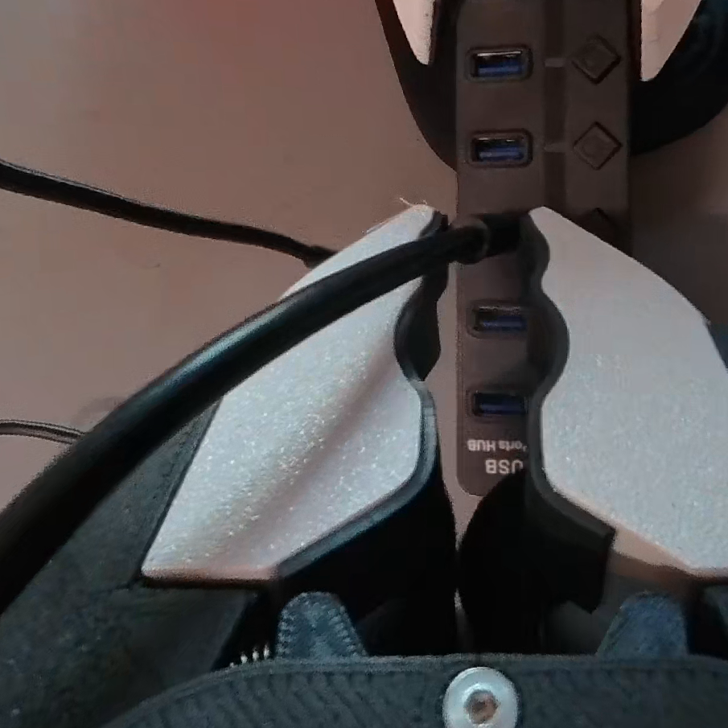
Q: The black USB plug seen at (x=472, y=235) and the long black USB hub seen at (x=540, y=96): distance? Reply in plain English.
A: It comes to 6.4cm.
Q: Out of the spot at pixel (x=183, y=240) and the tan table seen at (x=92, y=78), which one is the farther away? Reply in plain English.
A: The more distant is the tan table seen at (x=92, y=78).
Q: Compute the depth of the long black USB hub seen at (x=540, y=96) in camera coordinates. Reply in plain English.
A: Around 15.2cm.
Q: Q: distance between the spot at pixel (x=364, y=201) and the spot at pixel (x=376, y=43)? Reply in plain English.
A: I get 8.1cm.
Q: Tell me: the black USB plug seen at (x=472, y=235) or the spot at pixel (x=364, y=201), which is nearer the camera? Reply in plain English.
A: I'd say the black USB plug seen at (x=472, y=235).
